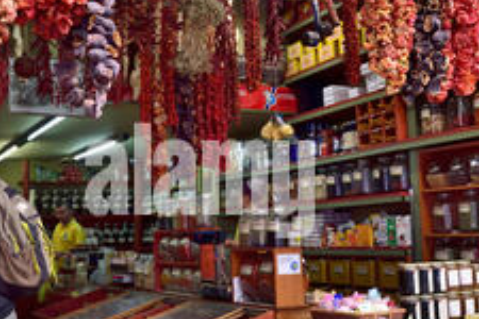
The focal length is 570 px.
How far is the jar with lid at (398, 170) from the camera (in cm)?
566.4
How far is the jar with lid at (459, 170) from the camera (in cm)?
511.7
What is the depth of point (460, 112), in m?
5.020
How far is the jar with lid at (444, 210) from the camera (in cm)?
533.0
